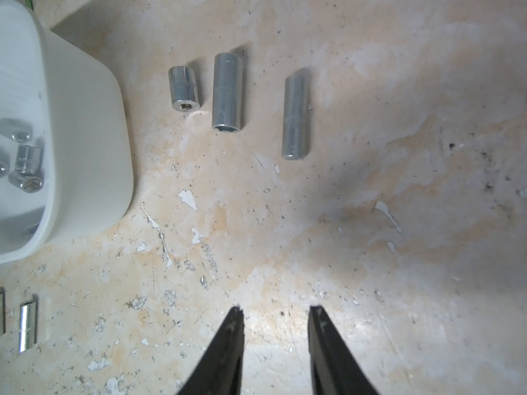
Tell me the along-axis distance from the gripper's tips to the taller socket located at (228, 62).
10.6 cm forward.

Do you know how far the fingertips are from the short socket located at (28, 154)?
30.5 cm.

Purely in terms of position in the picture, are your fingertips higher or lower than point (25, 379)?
In the picture, the fingertips appear higher than point (25, 379).

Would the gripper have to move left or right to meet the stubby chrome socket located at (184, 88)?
Left, no doubt.

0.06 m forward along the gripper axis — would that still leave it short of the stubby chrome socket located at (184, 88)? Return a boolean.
True

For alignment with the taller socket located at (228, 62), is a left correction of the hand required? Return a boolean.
True

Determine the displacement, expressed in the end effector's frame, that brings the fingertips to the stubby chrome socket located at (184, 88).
Shift 6.3 cm left, 8.0 cm up and 11.2 cm forward.

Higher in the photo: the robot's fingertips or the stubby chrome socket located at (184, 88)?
In the photo, the stubby chrome socket located at (184, 88) appears higher than the robot's fingertips.

